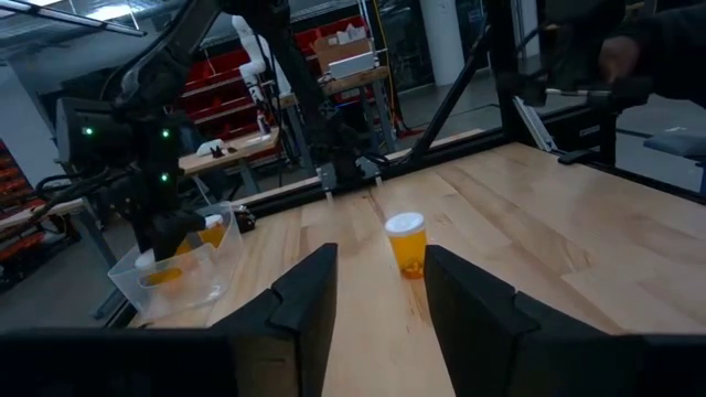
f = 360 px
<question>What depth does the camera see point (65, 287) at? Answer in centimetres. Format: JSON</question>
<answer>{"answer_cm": 320.4}</answer>
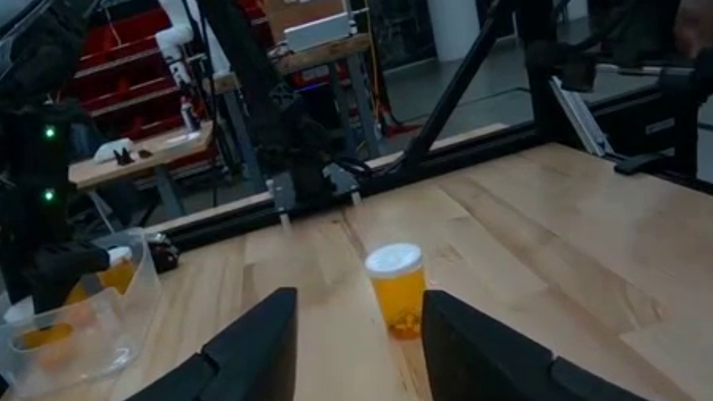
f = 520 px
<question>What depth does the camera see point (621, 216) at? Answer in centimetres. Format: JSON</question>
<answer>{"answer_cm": 53.4}</answer>
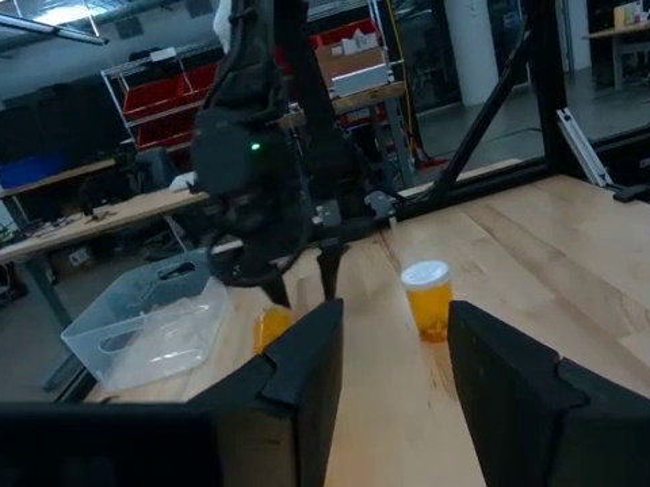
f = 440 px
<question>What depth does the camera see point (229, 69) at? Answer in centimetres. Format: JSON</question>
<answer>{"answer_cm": 45.9}</answer>
